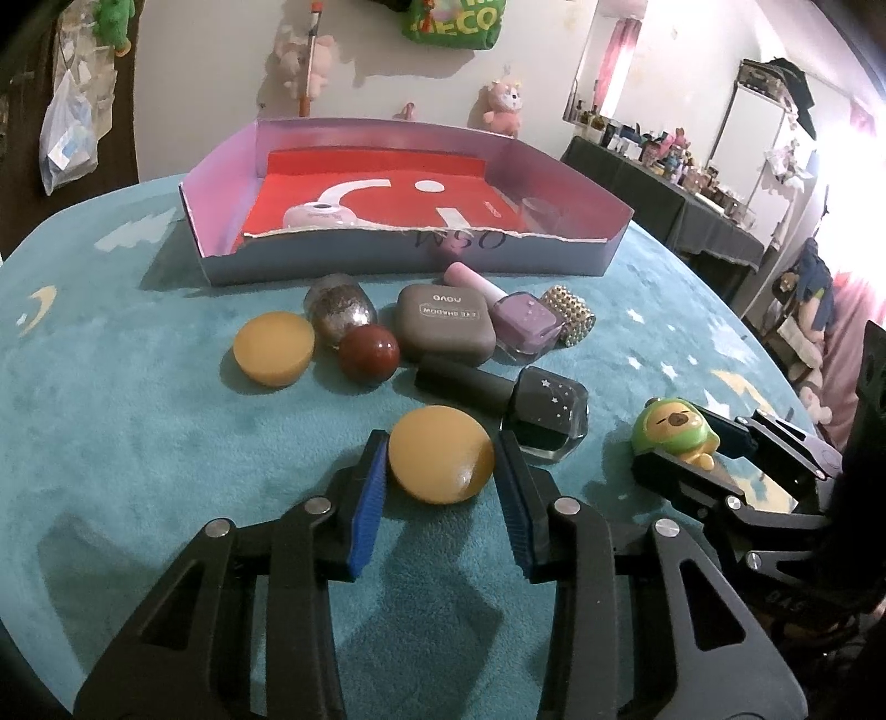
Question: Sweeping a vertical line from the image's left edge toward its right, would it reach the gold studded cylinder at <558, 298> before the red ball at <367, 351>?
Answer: No

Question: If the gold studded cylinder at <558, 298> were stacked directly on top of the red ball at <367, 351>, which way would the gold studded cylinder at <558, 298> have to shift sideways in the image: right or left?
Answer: Left

